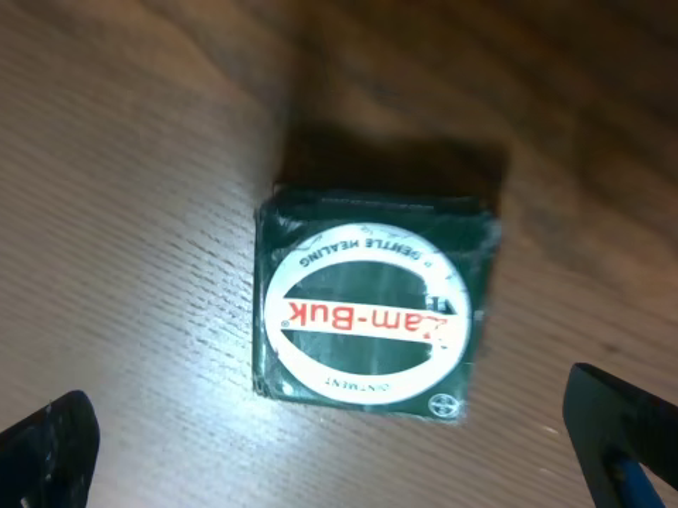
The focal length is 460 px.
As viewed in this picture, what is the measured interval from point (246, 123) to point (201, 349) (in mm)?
82

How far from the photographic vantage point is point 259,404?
0.170 metres

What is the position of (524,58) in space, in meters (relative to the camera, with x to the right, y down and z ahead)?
(0.050, -0.053, 0.127)

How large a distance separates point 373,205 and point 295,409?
8.9 cm

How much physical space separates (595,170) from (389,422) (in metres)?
0.107

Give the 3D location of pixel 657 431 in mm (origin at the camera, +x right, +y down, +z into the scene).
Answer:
(48, 27, 71)

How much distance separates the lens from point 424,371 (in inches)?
5.18

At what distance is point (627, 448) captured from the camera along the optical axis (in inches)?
3.00

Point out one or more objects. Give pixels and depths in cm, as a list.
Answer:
- box (373,305): 12.6 cm

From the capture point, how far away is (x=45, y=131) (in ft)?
0.471

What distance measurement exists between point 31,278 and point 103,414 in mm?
60

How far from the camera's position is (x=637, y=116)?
129mm

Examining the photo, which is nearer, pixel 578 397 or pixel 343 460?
pixel 578 397

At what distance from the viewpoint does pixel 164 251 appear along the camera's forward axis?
15.3 cm

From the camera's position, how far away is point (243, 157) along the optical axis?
141 millimetres

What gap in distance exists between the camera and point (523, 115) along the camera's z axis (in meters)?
0.131

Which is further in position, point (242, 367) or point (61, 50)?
point (242, 367)

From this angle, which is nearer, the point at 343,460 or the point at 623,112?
the point at 623,112
